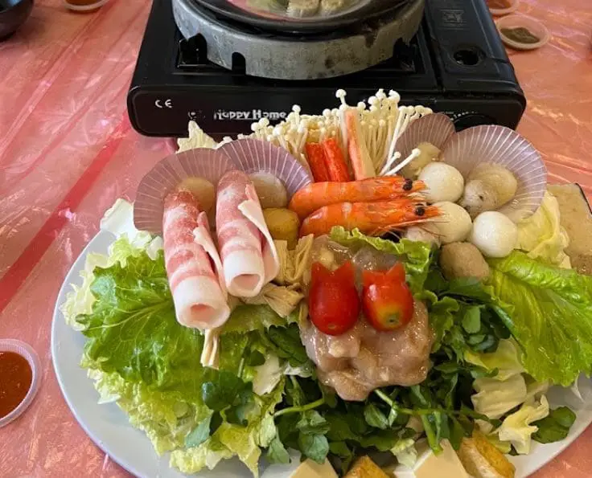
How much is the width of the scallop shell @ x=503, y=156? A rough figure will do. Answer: 8 centimetres, roughly.
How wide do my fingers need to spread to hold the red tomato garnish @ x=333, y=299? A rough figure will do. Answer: I'd say 3 centimetres.
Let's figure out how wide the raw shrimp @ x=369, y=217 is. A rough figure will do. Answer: Roughly 2 centimetres.
